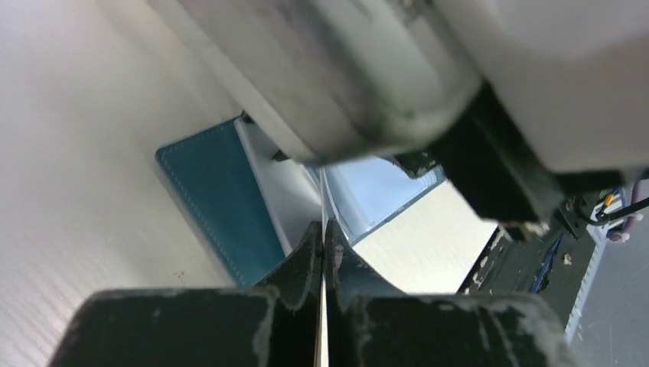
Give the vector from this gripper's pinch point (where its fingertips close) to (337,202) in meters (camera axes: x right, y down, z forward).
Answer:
(0.007, -0.007, 0.059)

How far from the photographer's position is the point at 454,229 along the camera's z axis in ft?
0.85

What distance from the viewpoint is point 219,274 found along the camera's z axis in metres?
0.17

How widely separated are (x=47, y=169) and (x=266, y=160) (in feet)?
0.33

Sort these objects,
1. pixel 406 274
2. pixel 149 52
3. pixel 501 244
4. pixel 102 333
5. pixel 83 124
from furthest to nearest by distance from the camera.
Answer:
pixel 501 244, pixel 406 274, pixel 149 52, pixel 83 124, pixel 102 333

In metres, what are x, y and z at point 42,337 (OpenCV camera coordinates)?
(-0.117, 0.062, 0.133)

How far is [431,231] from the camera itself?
0.25 metres

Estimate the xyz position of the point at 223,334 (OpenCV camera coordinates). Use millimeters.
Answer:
(-10, 14, 31)

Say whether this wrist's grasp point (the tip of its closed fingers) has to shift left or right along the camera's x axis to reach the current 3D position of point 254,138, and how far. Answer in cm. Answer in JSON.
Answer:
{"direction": "left", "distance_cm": 4.1}

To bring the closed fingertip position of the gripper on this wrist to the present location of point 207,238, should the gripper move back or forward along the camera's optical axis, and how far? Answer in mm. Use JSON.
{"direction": "forward", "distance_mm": 21}

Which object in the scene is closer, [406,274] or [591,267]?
[406,274]

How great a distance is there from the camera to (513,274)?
0.28 m

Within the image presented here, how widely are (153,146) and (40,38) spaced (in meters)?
0.07

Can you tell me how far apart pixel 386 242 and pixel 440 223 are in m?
0.05

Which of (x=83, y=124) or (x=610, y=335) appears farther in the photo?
(x=610, y=335)

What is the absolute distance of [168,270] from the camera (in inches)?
6.28

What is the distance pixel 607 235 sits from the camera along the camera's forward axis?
1.220ft

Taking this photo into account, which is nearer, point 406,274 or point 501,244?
point 406,274

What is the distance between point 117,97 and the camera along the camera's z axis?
0.534 ft

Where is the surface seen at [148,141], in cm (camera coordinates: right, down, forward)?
(-9.2, -2.2, 16.6)

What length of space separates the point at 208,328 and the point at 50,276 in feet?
0.50

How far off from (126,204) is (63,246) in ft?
0.10

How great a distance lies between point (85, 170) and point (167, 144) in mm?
37

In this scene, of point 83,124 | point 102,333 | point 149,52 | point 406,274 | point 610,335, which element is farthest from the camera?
point 610,335

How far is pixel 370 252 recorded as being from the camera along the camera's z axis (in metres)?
0.22

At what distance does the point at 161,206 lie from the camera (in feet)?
0.54

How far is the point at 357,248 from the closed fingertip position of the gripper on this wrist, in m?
0.07
